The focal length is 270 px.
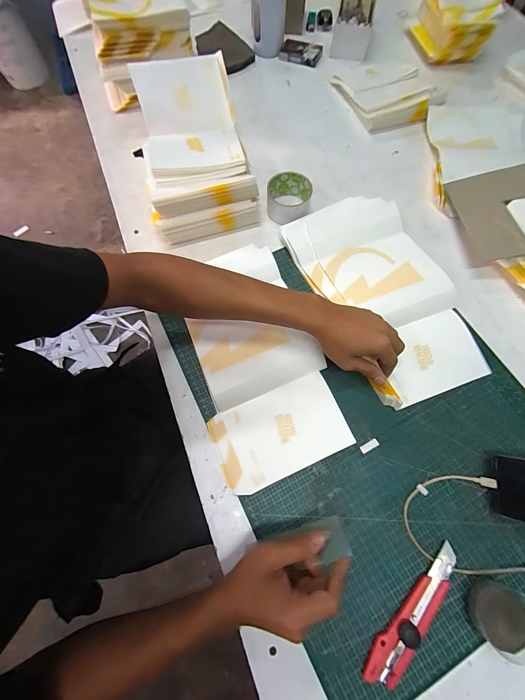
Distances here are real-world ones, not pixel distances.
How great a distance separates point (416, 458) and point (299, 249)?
0.38 metres

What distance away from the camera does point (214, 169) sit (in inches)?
18.41

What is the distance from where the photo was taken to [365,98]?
0.65m

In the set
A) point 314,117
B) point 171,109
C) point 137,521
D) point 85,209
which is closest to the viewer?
point 137,521

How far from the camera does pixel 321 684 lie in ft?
0.97

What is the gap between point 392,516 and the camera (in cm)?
35.2

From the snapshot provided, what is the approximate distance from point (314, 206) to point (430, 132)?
1.121 ft

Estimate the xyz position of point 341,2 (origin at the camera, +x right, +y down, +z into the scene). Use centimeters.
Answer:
(20.2, -89.6, 69.3)

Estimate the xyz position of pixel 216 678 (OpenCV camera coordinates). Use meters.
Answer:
(-0.136, 0.966, 0.790)

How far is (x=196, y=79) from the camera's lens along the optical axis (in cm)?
50.4

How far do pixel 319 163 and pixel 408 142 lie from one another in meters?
0.21

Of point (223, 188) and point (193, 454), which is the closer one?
point (193, 454)

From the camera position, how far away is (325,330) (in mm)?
345

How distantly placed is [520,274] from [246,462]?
54.0 centimetres

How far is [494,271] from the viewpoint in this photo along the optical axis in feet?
1.57

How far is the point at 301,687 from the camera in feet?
1.00

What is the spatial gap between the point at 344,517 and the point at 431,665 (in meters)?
0.17

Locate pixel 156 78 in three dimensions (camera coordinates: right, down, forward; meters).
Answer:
(-0.193, -0.492, 0.487)

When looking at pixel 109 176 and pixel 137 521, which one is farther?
pixel 109 176

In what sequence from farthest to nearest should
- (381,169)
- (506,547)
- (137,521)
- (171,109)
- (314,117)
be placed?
(314,117)
(381,169)
(171,109)
(137,521)
(506,547)

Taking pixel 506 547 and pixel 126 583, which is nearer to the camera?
pixel 506 547

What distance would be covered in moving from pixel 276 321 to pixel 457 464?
0.32 m

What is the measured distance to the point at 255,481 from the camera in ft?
1.17
